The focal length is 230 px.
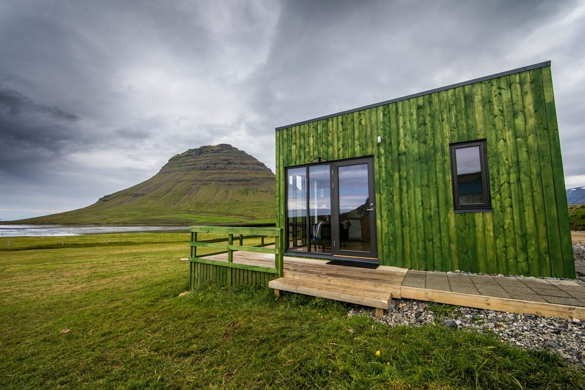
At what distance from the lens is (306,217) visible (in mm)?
5699

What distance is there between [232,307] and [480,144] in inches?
202

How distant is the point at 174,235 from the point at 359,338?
32793 mm

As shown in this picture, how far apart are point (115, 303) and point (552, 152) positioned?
799 cm

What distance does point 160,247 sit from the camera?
1630 centimetres

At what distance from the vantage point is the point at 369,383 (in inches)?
67.0

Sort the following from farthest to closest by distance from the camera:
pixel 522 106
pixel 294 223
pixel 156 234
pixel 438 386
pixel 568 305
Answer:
1. pixel 156 234
2. pixel 294 223
3. pixel 522 106
4. pixel 568 305
5. pixel 438 386

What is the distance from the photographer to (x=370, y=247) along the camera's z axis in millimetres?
4859

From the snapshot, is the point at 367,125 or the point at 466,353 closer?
the point at 466,353

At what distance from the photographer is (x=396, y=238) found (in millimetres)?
4570

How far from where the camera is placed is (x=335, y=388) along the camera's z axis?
170 cm

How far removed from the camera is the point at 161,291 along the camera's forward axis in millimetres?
4855

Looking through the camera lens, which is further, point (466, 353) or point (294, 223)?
point (294, 223)

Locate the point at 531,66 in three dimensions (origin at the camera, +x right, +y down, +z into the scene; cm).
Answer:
(404, -217, 382)

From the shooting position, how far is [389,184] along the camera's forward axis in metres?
4.75

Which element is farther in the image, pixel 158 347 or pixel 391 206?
pixel 391 206

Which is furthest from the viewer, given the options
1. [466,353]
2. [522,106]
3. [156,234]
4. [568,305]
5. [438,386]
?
[156,234]

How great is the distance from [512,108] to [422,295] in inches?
142

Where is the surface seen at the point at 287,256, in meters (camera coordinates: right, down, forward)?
(-0.12, 1.58, 5.83)

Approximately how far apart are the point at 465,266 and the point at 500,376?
2.83 meters

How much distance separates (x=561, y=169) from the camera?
11.5ft

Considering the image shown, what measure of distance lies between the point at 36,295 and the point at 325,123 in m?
7.74

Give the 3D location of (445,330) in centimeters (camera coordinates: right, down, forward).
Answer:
(154, 136, 228)
